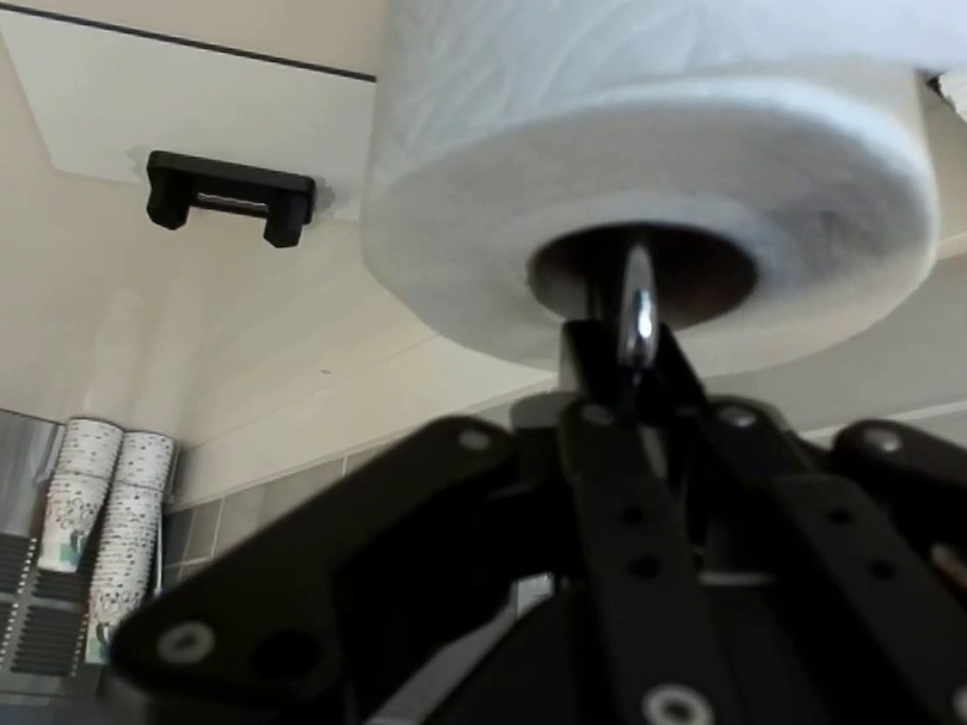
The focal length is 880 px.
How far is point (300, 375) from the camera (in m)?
1.194
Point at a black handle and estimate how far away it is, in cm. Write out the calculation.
Position in the image: (232, 188)
Opposite edges: (149, 187), (313, 214)
Size in the image = √((313 - 149)² + (214 - 187)²) = 166 px
Real size ≈ 13.3 cm
Distance = focal length · real size / size in the image = 880 · 13.3 / 166 = 70.5 cm
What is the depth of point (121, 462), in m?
1.486
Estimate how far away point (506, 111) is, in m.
0.123
